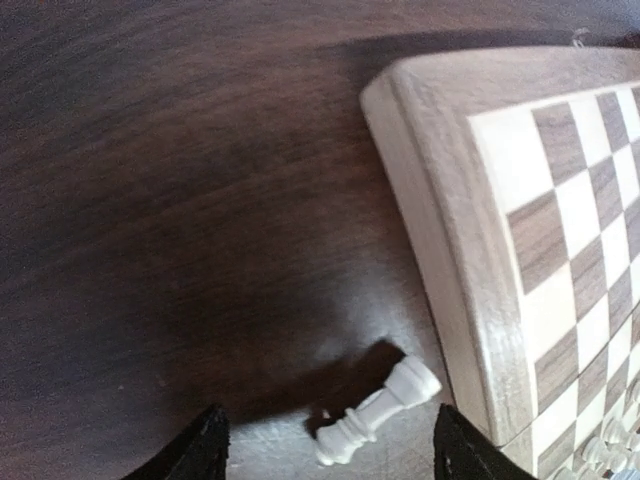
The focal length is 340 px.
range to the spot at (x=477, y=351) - 0.099 m.
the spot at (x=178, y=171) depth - 0.091 m.
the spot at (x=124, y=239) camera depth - 0.087 m.
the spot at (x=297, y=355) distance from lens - 0.105 m.
